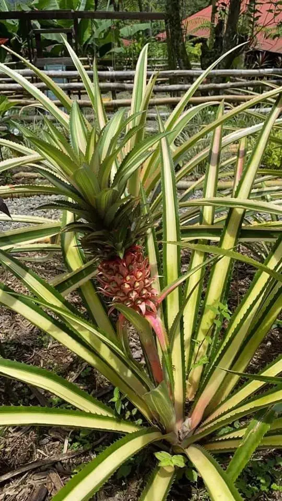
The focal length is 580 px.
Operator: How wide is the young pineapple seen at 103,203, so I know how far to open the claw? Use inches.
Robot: Looks like 8.7 inches.
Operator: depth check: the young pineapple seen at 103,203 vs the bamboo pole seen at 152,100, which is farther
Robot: Probably the bamboo pole.
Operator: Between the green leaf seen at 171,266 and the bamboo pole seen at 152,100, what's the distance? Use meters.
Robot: ~2.325 meters
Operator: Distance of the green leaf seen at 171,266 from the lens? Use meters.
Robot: The green leaf seen at 171,266 sits about 1.087 meters away.
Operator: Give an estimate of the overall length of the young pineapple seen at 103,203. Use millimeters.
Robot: Looks like 355 millimeters.
